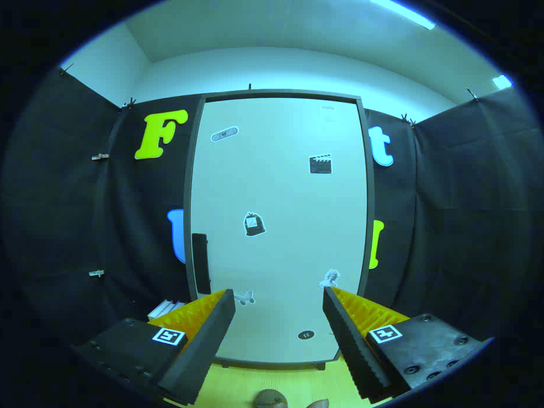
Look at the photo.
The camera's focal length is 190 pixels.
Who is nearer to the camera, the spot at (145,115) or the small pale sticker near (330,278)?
small pale sticker near (330,278)

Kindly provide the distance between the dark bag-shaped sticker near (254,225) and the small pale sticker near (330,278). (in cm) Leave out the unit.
21.1

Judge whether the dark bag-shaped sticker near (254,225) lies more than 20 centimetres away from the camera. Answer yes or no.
Yes.

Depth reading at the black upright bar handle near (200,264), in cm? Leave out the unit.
37.6

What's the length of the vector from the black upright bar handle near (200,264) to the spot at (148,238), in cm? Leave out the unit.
66.3

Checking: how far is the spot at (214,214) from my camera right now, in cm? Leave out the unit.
38.9

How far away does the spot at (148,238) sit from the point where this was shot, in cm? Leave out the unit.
82.8

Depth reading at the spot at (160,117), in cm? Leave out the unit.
84.7

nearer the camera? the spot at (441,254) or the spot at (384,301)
spot at (441,254)

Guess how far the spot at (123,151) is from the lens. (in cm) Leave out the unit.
81.4

